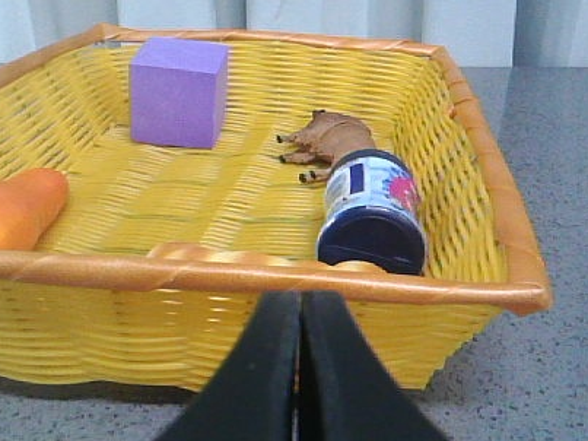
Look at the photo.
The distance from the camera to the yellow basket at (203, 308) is 9.2 in.
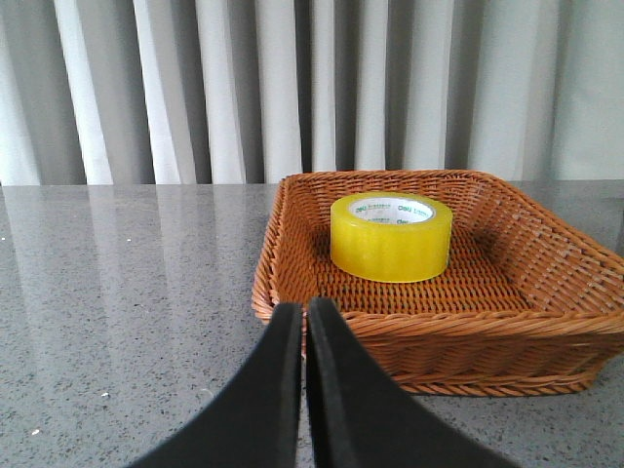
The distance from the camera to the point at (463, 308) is 15.0 in.
